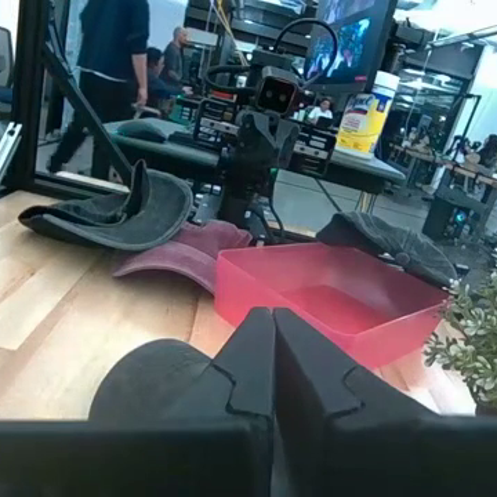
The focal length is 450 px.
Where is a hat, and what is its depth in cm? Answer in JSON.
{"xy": [130, 221], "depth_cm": 58.8}
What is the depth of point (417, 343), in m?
0.528
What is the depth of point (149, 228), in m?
0.565
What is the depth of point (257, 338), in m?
0.085
